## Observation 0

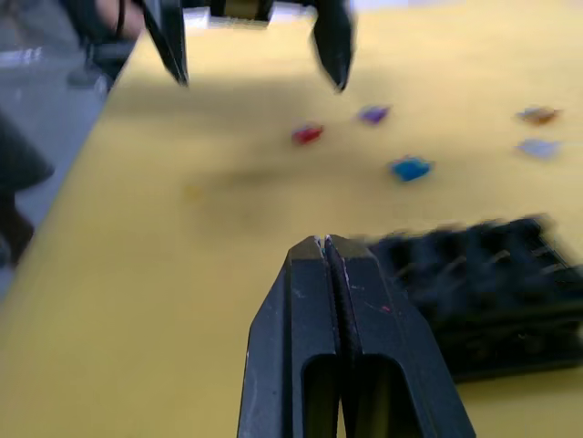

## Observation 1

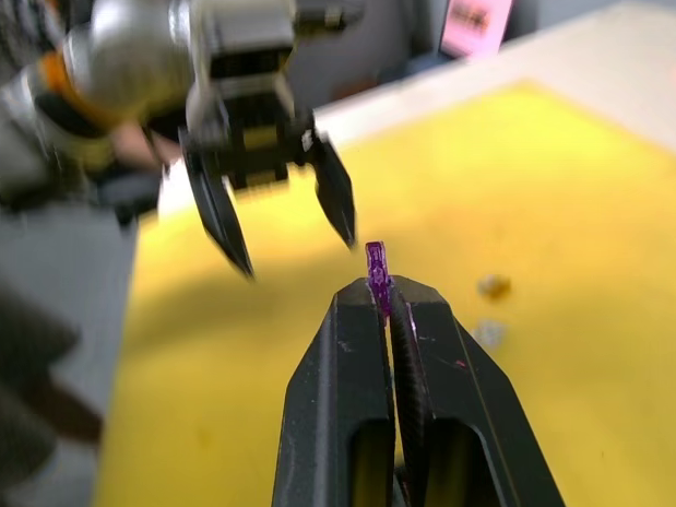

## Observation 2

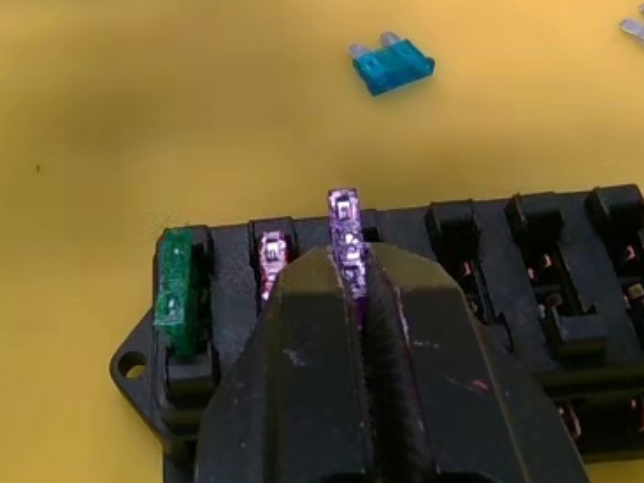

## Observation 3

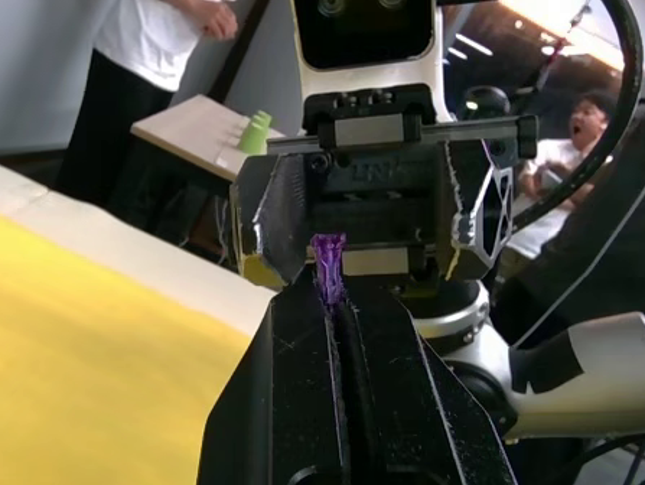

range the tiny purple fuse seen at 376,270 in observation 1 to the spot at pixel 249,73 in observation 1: 17.9 centimeters.
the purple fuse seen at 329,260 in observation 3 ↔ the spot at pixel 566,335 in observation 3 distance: 30.0 centimeters.
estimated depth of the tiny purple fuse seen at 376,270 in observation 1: 9.9 centimeters.
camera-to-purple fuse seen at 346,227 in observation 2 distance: 10.7 centimeters.
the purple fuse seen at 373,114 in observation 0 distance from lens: 25.7 centimeters.
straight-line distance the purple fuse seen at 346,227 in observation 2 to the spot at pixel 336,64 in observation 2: 8.5 centimeters.
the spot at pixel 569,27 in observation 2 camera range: 19.0 centimeters.
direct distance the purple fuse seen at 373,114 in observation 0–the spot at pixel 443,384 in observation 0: 22.7 centimeters.
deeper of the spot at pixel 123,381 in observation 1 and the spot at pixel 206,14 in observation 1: The spot at pixel 123,381 in observation 1.
